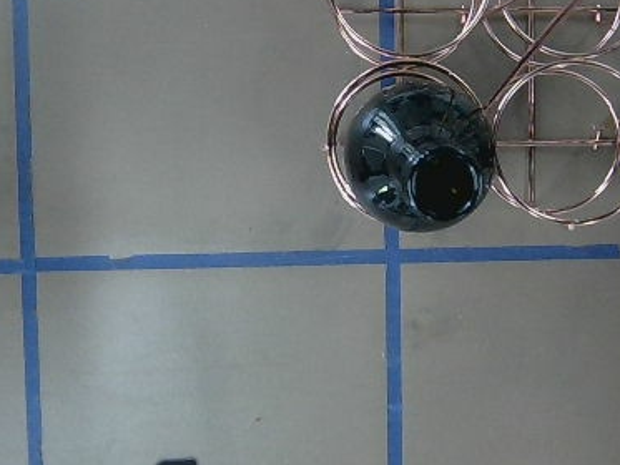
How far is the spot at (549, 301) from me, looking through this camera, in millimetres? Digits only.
512
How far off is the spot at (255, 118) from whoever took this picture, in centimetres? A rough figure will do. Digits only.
51
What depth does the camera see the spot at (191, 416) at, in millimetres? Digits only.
539
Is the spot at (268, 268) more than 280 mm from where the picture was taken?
Yes.
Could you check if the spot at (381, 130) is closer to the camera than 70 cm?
Yes.
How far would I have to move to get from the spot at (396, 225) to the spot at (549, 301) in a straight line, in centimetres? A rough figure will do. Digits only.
20
